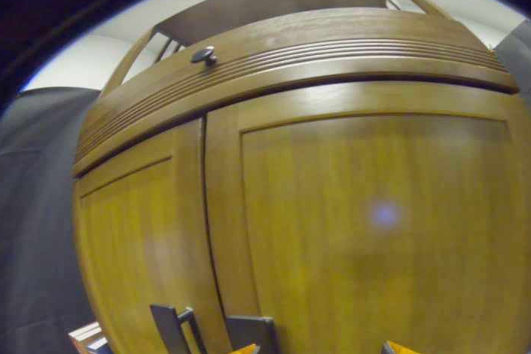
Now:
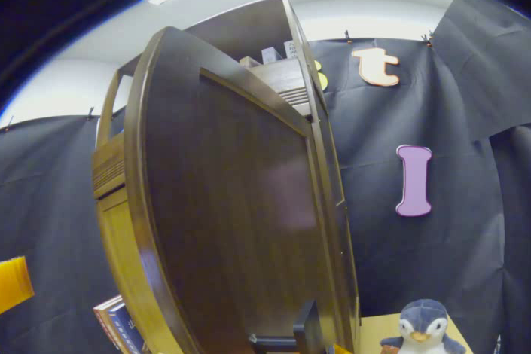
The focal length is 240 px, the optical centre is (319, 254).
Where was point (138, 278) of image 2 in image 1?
[128, 316]
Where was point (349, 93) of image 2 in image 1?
hidden
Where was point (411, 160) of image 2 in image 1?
hidden
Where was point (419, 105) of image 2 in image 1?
hidden
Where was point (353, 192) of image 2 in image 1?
hidden
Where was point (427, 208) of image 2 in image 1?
hidden
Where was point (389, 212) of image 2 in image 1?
hidden
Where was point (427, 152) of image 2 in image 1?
hidden
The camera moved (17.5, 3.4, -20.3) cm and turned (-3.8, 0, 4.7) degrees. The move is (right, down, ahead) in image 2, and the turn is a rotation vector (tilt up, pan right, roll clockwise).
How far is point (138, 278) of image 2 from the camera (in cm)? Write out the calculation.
In image 1: (128, 316)
Lens distortion: too large to triangulate
Estimated depth ≈ 44.3 cm
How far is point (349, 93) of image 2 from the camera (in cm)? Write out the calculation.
In image 1: hidden, so can't triangulate
Estimated depth ≈ 72.3 cm
